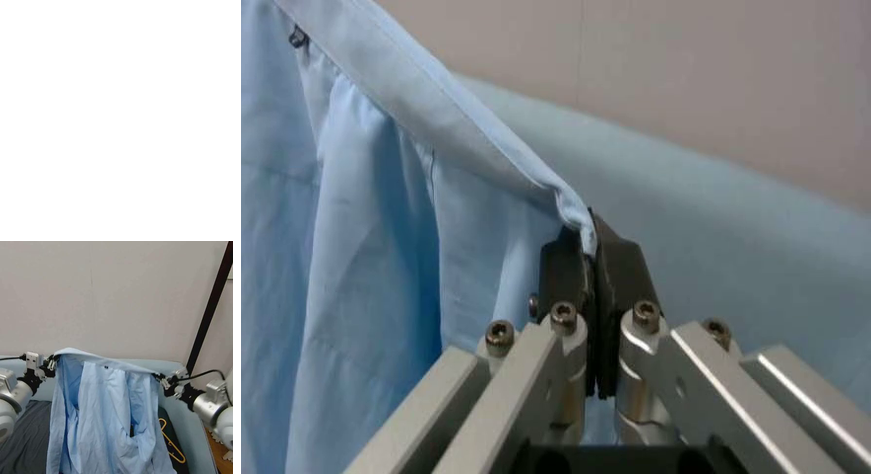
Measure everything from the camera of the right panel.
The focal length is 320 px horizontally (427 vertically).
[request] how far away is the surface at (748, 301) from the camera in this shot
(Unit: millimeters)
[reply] About 512 millimeters.
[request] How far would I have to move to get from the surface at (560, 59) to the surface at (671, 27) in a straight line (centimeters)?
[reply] About 23.0 centimeters.
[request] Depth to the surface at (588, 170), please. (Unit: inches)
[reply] About 24.3 inches.
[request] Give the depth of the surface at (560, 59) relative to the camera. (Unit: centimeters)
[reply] About 67.5 centimeters.
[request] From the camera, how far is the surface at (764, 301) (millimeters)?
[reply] About 498 millimeters.
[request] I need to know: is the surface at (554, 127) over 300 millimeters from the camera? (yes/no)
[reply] Yes.
